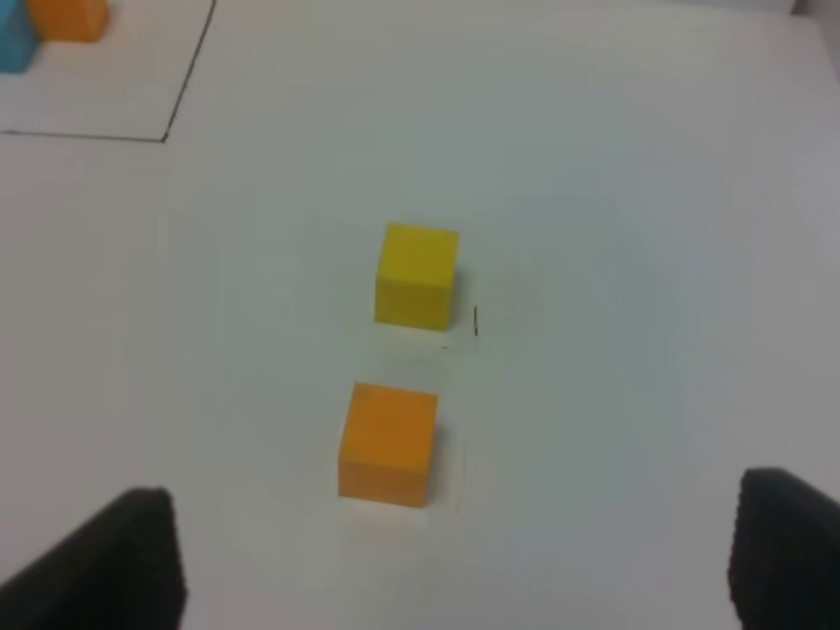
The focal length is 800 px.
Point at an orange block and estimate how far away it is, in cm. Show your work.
Location: (389, 429)
Edges: (378, 500), (395, 388)
Size in the image = sqrt((395 - 378)**2 + (500 - 388)**2) = 113 px
Real size ~ 5.4 cm
Distance from the camera = focal length * real size / size in the image = 800 * 5.4 / 113 = 38.2 cm
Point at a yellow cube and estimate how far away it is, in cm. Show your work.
Location: (415, 276)
Edges: (408, 326), (422, 227)
Size in the image = sqrt((422 - 408)**2 + (326 - 227)**2) = 100 px
Real size ~ 5.6 cm
Distance from the camera = focal length * real size / size in the image = 800 * 5.6 / 100 = 44.8 cm
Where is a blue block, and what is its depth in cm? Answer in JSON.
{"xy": [19, 38], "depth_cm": 56.0}
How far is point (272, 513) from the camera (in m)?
0.381
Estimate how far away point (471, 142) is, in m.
0.556
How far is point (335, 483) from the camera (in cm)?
39.2
